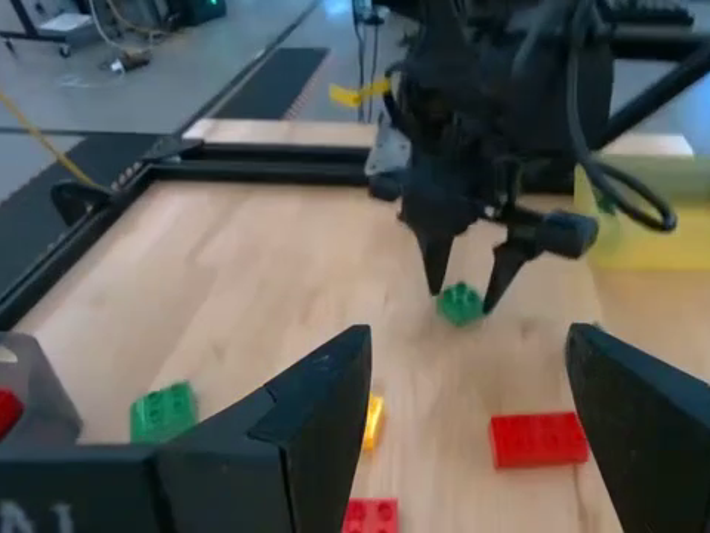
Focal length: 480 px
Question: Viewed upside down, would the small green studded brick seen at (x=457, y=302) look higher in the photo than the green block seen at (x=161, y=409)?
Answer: no

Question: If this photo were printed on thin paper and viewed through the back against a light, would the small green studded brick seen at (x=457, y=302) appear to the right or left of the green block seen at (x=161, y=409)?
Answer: left

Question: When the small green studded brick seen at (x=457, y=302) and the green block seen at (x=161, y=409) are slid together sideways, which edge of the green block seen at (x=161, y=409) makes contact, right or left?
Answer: right

